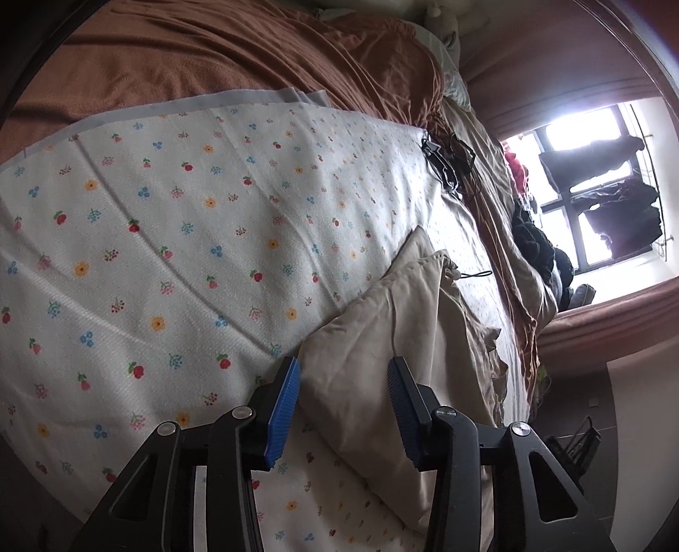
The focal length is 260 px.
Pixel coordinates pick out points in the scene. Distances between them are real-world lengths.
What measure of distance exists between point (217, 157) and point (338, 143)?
15.9 cm

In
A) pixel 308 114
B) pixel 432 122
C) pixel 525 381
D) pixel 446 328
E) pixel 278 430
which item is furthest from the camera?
pixel 525 381

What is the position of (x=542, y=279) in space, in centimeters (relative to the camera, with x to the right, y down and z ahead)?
(108.6, -8.4, 109.3)

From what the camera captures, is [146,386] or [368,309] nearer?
[146,386]

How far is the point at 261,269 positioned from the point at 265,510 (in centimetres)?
14.1

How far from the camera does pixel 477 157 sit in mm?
896

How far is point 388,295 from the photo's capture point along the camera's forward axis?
8.17 inches

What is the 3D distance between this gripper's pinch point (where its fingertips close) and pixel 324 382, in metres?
0.024

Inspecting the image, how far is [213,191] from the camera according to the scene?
0.446ft

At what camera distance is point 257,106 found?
0.579 ft

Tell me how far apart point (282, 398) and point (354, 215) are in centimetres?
17.7

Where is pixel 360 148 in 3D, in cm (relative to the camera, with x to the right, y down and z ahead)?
(2.6, -18.6, 29.4)

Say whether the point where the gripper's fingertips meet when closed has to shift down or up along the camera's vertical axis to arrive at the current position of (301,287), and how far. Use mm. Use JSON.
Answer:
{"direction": "up", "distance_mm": 39}

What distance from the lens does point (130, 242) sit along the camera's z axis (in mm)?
94

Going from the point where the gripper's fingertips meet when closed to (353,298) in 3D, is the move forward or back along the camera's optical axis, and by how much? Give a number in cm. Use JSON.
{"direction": "forward", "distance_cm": 7.1}

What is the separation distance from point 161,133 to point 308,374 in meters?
0.178

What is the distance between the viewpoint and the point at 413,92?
0.543 metres

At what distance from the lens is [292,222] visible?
0.170 m

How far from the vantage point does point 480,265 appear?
63.3cm

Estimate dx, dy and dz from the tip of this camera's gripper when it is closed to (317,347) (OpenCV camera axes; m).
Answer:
(-0.013, -0.003, 0.021)

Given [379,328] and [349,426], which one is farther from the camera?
[379,328]

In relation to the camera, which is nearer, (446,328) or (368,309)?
(368,309)

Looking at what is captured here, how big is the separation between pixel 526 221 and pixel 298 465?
1665 millimetres

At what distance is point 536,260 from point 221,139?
4.602ft

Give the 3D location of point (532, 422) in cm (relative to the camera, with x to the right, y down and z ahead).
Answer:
(148.8, 98.7, 143.4)

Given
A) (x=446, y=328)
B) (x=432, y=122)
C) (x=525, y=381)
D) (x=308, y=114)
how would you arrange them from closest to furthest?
(x=308, y=114), (x=446, y=328), (x=432, y=122), (x=525, y=381)

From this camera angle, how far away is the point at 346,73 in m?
0.363
